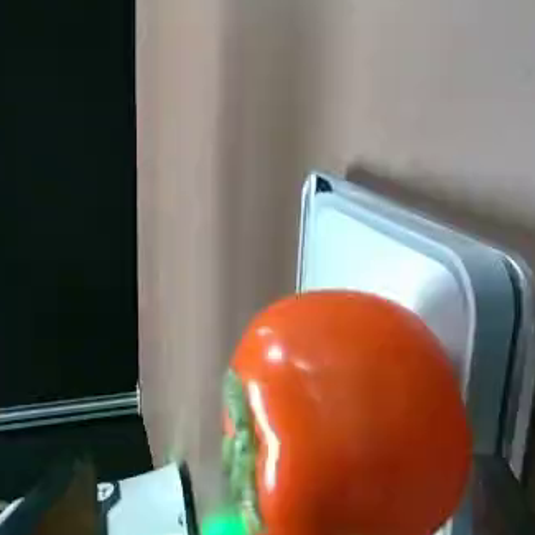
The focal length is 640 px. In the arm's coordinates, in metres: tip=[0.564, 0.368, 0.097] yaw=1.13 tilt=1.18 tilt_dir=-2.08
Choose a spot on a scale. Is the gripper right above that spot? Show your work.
Scale: pixel (427, 275)
Where the gripper would land: (349, 449)
Gap right in the picture ≈ -0.042 m (measured in the arm's xy plane; from this camera angle, the point appears right of the landing spot)
Gap up in the picture ≈ 0.038 m
Picture right, in the arm's axes = (cos(yaw), sin(yaw)) = (cos(1.13), sin(1.13)) = (0.427, 0.904)
Picture up, in the arm's axes = (-sin(yaw), cos(yaw)) = (-0.904, 0.427)
Move = gap right × picture right + gap up × picture up = -0.042 × (0.427, 0.904) + 0.038 × (-0.904, 0.427) = (-0.052, -0.022) m
New position = tip + move = (0.564, 0.368) + (-0.052, -0.022) = (0.512, 0.346) m
Length of the move = √((-0.052)² + (-0.022)²) = 0.056 m
Lined up (within 0.02 m)? 0.056 ≥ 0.02, so no
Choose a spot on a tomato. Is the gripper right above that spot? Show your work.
Tomato: pixel (348, 427)
Where the gripper would land: (349, 449)
Gap right in the picture ≈ 0.000 m
Gap up in the picture ≈ 0.005 m
Picture right, in the arm's axes = (cos(yaw), sin(yaw)) = (cos(1.13), sin(1.13)) = (0.427, 0.904)
Picture up, in the arm's axes = (-sin(yaw), cos(yaw)) = (-0.904, 0.427)
Move = gap right × picture right + gap up × picture up = 0.000 × (0.427, 0.904) + 0.005 × (-0.904, 0.427) = (-0.005, 0.002) m
New position = tip + move = (0.564, 0.368) + (-0.005, 0.002) = (0.559, 0.370) m
Length of the move = √((-0.005)² + 0.002²) = 0.005 m
Lined up (within 0.02 m)? 0.005 < 0.02, so yes
